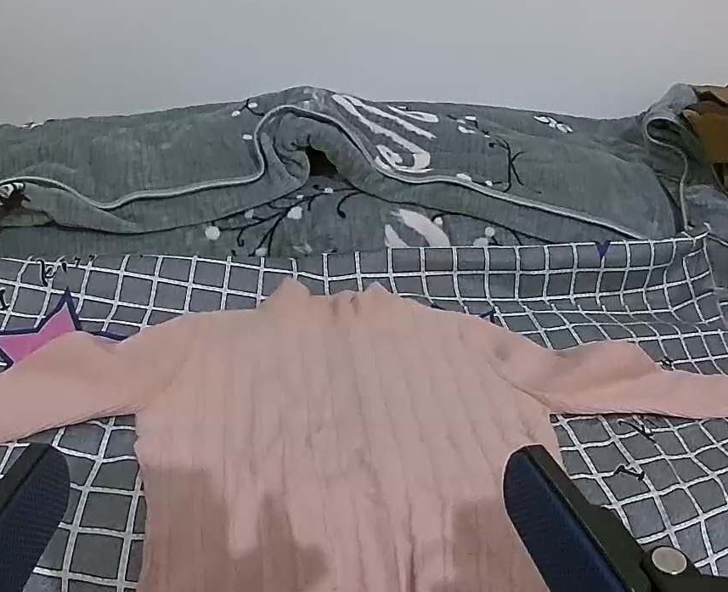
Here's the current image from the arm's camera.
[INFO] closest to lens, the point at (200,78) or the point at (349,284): the point at (349,284)
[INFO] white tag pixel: no white tag in this image
